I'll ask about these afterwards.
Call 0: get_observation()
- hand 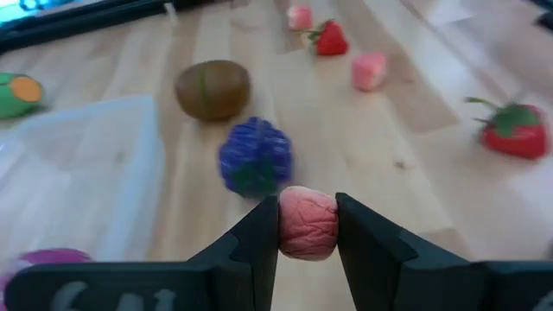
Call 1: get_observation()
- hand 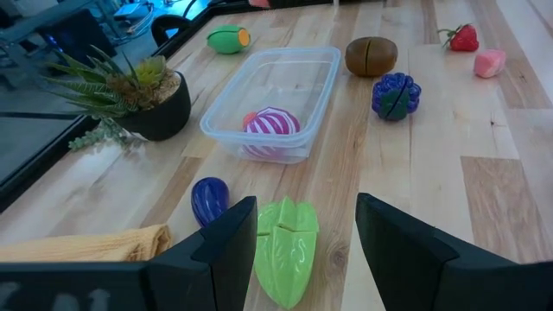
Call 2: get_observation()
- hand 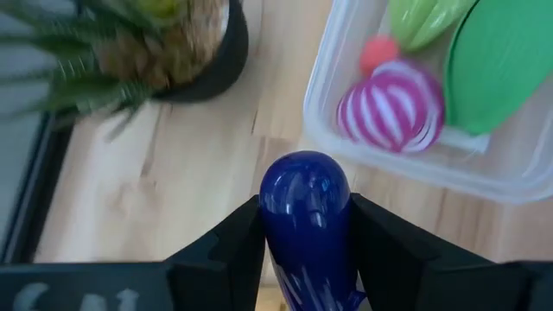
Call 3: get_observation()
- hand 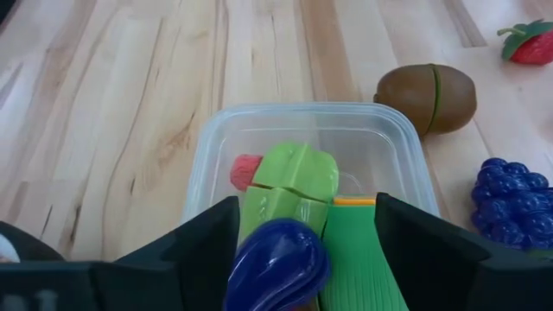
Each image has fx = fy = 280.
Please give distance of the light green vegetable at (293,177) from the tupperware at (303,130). Around 3.4 cm.
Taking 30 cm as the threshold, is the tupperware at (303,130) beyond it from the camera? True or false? False.
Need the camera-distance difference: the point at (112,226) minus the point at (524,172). 3.2 cm behind.
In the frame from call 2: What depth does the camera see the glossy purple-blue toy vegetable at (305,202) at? 8.6 cm.
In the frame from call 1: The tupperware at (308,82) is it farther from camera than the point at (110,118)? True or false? True.
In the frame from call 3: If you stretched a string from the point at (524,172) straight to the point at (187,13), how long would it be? Estimated: 32.1 cm.
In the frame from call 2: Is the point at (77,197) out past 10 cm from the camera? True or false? True.
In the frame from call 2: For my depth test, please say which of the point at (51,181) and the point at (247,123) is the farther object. The point at (51,181) is the farther one.
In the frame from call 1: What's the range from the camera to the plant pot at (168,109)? It's roughly 33.6 cm from the lens.
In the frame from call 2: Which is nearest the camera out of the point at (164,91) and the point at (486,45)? It looks like the point at (486,45) is nearer.
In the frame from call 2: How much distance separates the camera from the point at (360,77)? Somewhere near 18.5 cm.
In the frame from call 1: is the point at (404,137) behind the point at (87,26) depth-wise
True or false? False.
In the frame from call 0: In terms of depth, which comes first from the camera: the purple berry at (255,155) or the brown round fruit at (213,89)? Should be the purple berry.
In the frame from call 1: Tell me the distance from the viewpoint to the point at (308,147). 28.8 cm or so.
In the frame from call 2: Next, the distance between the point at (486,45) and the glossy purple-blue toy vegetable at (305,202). approx 12.5 cm
